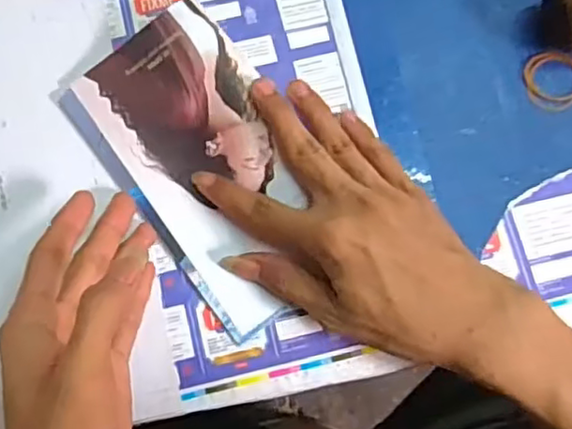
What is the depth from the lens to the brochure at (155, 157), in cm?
35.9
